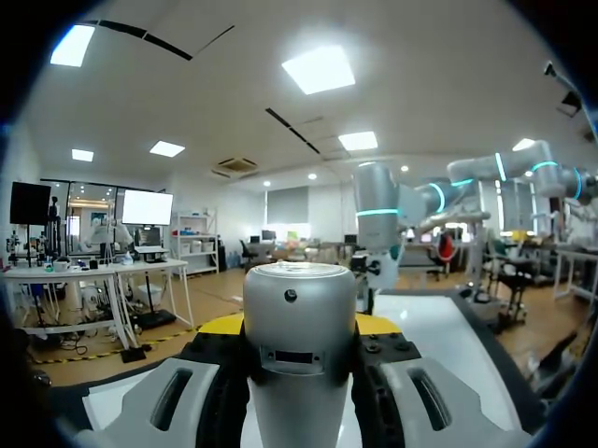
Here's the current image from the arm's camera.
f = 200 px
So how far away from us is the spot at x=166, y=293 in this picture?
2578 millimeters

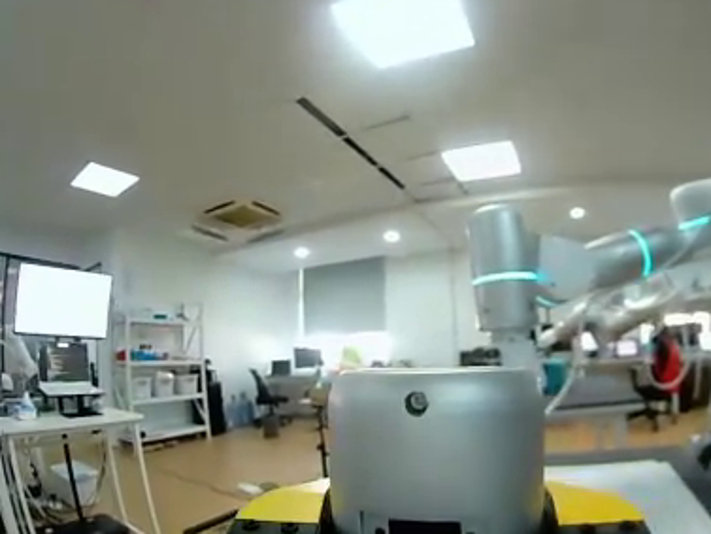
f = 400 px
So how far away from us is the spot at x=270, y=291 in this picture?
5979 millimeters

